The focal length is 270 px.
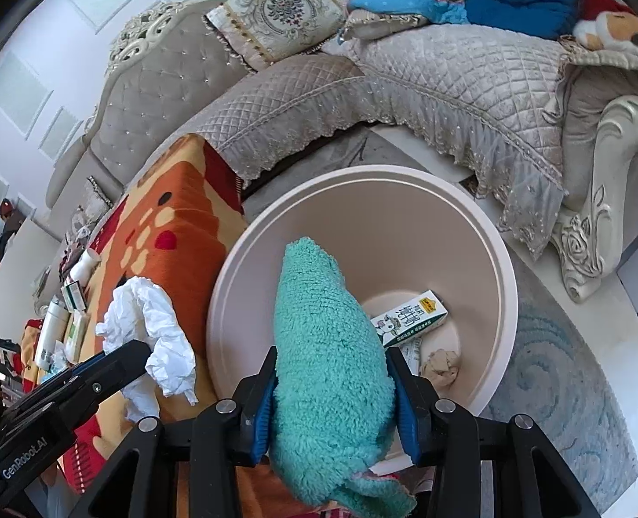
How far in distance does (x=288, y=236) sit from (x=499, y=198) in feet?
1.566

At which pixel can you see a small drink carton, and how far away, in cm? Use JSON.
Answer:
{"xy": [415, 318], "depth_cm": 35.1}

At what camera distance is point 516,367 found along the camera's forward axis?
379 millimetres

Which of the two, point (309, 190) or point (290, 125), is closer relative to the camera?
point (309, 190)

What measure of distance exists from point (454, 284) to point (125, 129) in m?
1.806

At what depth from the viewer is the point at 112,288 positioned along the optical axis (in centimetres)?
26.8

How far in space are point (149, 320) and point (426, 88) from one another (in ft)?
2.380

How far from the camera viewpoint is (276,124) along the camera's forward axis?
3.118ft

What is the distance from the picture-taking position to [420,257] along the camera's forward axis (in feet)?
1.061

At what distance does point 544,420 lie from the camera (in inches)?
11.75

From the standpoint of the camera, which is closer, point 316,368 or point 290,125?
point 316,368

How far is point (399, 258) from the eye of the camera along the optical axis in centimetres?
34.5

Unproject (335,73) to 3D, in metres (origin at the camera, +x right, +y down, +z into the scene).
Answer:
(0.054, -0.712, 0.858)

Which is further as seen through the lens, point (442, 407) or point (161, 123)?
point (161, 123)

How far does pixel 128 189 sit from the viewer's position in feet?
3.812

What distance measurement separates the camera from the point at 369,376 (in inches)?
3.20

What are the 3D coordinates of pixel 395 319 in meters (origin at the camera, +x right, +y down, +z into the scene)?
(0.105, 0.083, 0.359)

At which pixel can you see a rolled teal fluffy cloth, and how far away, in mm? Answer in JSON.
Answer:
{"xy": [328, 360], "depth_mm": 84}

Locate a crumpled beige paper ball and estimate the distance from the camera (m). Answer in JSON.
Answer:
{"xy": [441, 363], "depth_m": 0.319}
